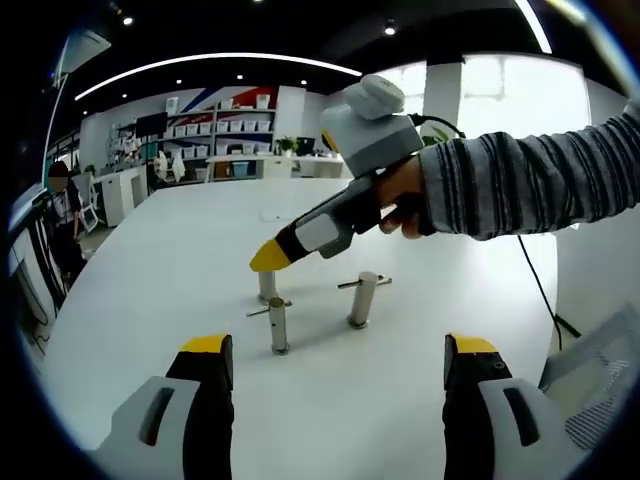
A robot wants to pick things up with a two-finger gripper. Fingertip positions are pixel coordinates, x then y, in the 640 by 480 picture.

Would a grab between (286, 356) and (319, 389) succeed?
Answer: No

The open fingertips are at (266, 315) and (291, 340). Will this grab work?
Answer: Yes

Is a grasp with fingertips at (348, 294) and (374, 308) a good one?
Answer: Yes

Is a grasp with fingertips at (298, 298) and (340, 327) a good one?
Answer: No

